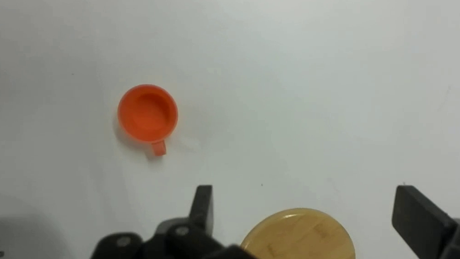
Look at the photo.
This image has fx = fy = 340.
Prompt: The cup — how wide is it in reality, in metres? Just the number.
Response: 0.062

Prompt: What depth does the camera see the cup at, in metres? Just the number.
Response: 0.365

